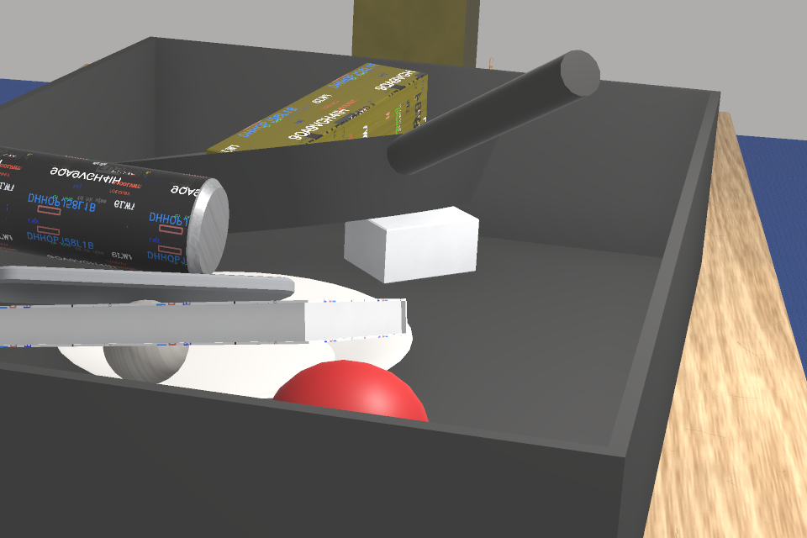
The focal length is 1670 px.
What's the distance to the box near (414, 245) from the camera position, in inches?
The box near (414, 245) sits about 41.6 inches away.
Work out how far the surface at (134, 403) is from the camera's viewpoint. Give it in inches.
About 22.9 inches from the camera.
I'm wondering how far the surface at (247, 326) is from the surface at (231, 492). Give it in inches.
Somewhere around 3.6 inches.
depth check: the pan near (385, 160) vs the book near (202, 323), which is farther
The pan.
Camera distance of the surface at (623, 379), in inches?
The camera is 36.3 inches from the surface at (623, 379).
Estimate depth: the surface at (380, 33). Give it in inches.
The camera is 125.3 inches from the surface at (380, 33).
